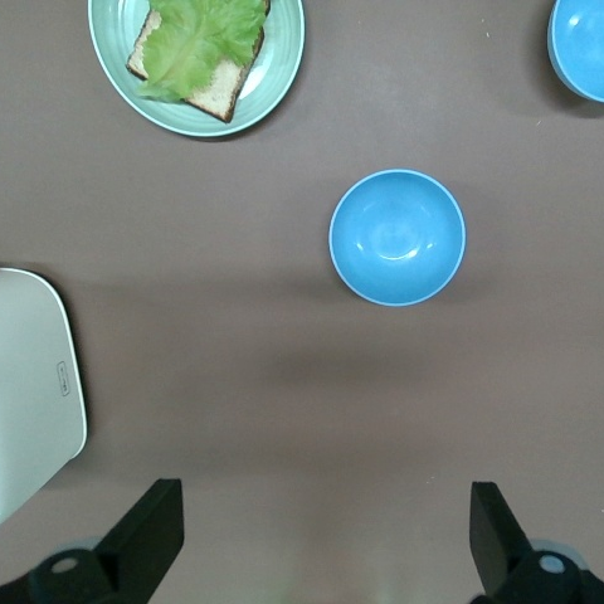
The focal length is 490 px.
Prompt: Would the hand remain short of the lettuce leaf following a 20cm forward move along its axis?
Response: Yes

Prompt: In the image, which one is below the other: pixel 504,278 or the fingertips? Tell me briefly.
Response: The fingertips appear below pixel 504,278 in the image.

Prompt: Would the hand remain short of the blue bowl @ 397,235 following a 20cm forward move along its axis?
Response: Yes

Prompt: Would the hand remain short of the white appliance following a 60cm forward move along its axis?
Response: No

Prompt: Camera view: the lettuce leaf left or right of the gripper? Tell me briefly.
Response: Going by the photo, left.

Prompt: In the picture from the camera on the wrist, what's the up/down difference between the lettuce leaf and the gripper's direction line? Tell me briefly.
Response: That's 29.0cm up, gripper frame.

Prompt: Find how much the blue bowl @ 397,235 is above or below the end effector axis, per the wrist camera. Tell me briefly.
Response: Around 10.6cm up, I think.

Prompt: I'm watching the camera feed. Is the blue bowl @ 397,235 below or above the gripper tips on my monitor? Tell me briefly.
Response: In the picture, the blue bowl @ 397,235 is above the gripper tips.

